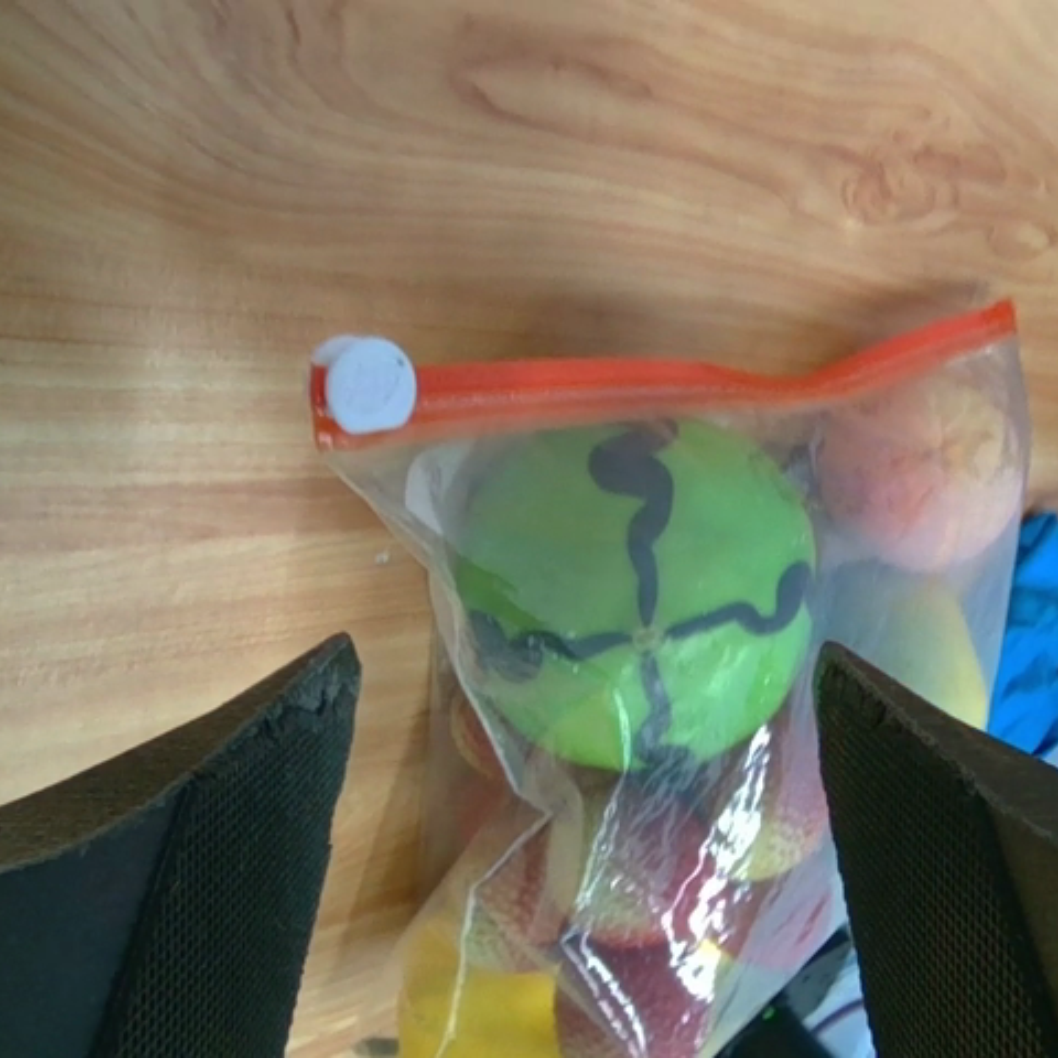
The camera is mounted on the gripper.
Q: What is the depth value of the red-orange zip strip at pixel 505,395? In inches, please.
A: 7 inches
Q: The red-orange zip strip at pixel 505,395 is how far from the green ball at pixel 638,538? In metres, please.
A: 0.04 metres
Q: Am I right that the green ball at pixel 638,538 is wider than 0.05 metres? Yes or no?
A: yes
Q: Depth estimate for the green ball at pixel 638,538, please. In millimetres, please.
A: 181 millimetres
